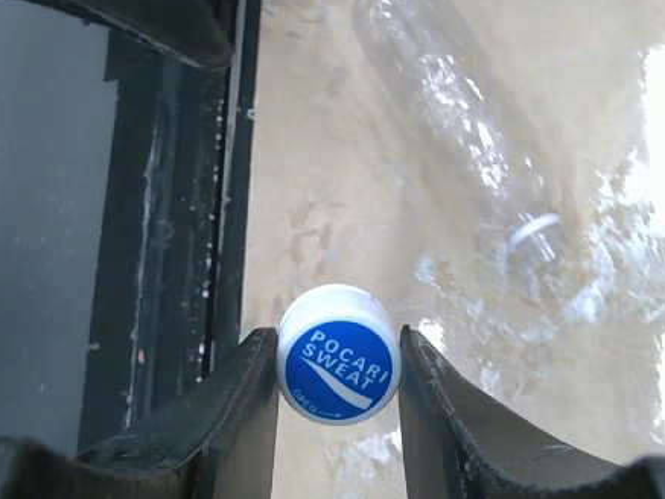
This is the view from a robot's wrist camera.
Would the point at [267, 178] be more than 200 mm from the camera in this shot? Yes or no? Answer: yes
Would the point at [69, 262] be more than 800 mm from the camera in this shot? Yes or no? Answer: no
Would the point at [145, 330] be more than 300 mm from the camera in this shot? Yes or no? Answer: yes
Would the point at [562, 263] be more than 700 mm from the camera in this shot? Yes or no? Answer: no
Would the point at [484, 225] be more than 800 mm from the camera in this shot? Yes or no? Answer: no
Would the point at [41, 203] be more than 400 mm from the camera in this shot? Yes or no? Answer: yes
